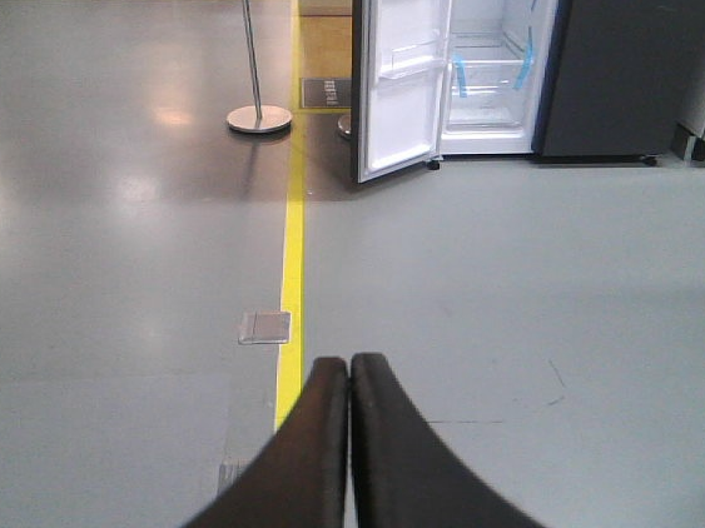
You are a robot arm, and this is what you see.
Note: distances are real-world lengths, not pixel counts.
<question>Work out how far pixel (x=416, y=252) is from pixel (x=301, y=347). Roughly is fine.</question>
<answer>~0.5 m</answer>
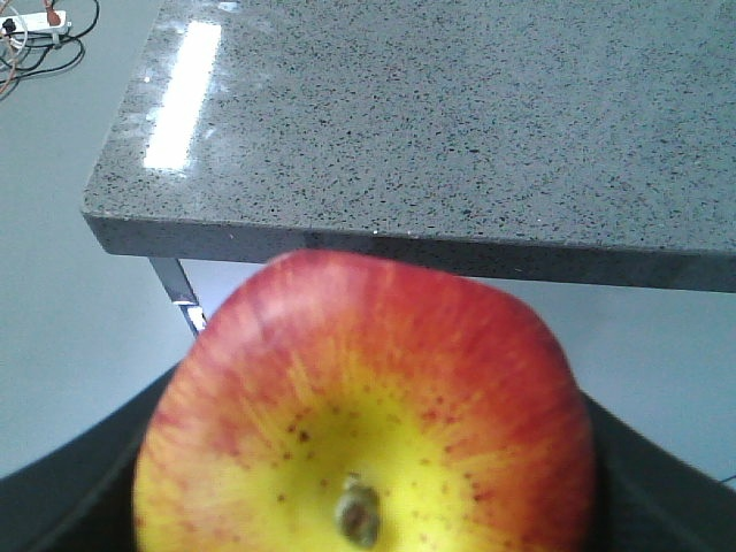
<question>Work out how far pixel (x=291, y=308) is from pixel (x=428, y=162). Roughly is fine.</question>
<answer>~0.3 m</answer>
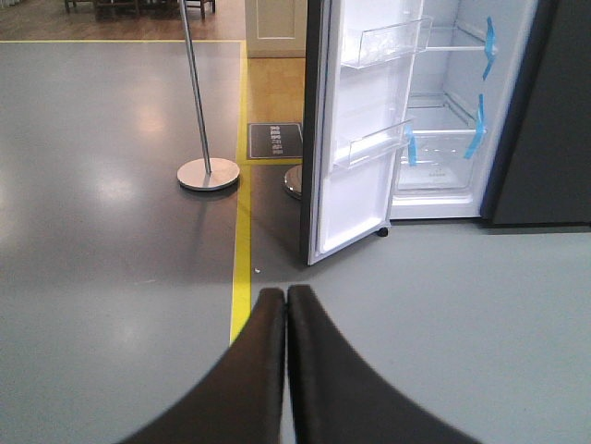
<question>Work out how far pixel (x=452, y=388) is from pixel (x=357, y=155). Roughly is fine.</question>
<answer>~0.6 m</answer>
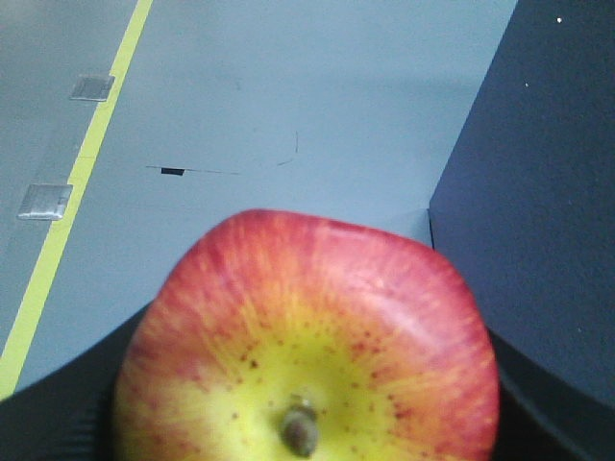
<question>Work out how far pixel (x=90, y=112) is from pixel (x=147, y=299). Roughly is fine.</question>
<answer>~0.7 m</answer>
